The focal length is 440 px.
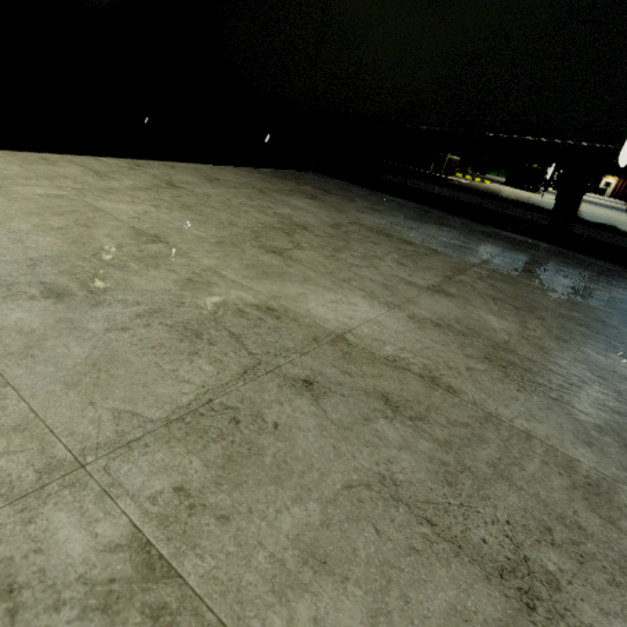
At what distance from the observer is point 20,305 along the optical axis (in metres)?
1.53

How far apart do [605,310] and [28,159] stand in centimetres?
498

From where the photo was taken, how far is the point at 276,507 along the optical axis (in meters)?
1.08

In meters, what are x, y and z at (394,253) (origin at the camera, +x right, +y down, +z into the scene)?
(0.65, -0.51, 3.74)

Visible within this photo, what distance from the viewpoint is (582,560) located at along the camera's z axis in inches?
48.5

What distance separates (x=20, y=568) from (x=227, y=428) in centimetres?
58

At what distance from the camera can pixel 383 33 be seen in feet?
22.8

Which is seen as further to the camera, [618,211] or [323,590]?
[618,211]

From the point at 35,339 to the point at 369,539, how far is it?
1.17 m

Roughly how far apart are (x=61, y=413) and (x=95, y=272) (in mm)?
989

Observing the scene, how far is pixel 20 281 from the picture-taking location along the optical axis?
1.69 meters

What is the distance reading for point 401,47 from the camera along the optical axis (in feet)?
22.5

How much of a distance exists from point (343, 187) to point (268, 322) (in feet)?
18.0

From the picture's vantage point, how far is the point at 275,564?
952mm

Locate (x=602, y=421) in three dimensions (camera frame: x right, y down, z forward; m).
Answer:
(1.15, 0.43, 1.96)

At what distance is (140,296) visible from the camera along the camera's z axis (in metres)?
1.85

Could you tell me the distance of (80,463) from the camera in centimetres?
101

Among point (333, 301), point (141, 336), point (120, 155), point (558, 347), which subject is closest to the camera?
point (141, 336)

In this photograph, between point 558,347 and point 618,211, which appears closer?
point 558,347

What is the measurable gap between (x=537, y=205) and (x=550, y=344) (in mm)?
12705

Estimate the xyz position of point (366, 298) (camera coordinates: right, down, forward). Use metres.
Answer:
(0.29, -0.09, 2.56)

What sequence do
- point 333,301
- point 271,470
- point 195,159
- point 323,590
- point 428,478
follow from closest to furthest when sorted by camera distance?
point 323,590 < point 271,470 < point 428,478 < point 333,301 < point 195,159

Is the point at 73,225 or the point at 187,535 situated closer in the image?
the point at 187,535
